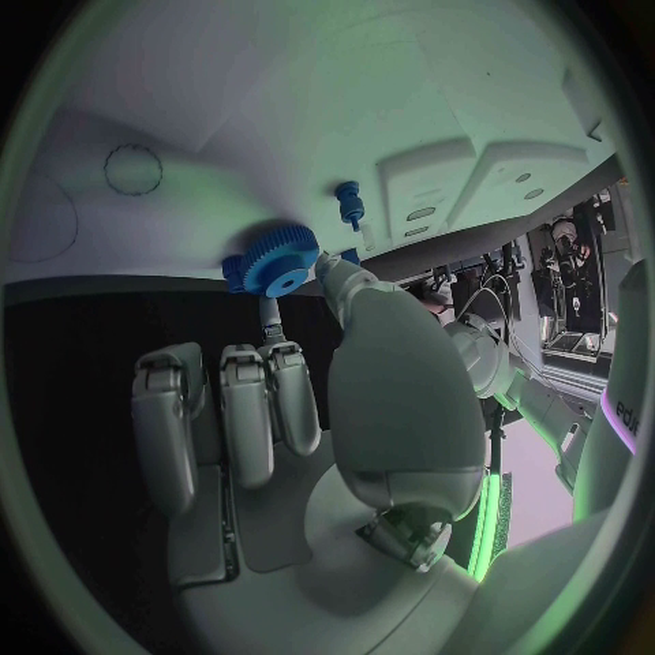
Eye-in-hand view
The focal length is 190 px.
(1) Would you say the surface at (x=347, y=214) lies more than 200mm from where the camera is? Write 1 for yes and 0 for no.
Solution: 0
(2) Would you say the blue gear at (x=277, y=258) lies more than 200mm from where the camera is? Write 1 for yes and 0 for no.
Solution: 0
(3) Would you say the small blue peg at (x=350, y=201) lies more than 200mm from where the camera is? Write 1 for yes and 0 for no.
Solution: 0
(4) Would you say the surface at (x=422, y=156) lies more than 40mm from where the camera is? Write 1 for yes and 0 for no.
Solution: 1
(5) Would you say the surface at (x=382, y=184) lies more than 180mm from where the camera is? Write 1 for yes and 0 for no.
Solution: 0
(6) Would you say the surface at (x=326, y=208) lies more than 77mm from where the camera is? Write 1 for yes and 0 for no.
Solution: 1
